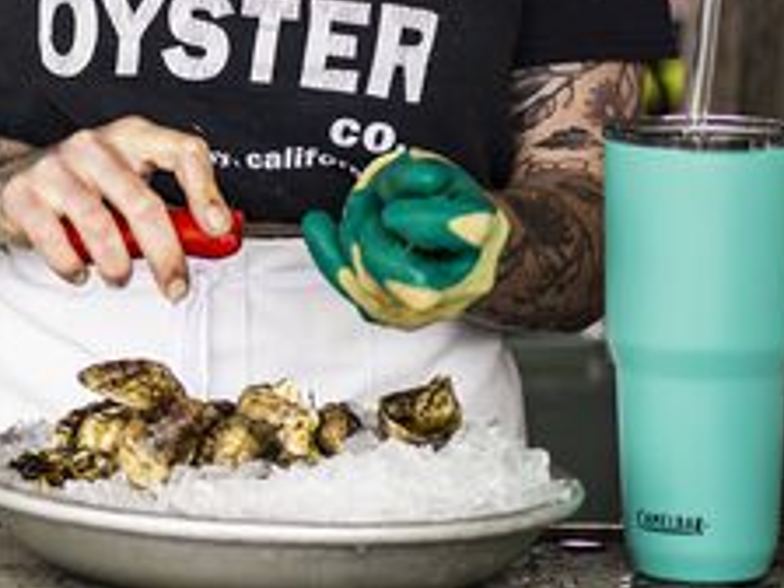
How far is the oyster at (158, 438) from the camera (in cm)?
211.1
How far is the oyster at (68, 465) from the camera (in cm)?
209.8
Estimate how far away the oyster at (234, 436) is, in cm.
211.7
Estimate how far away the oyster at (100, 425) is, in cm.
212.5
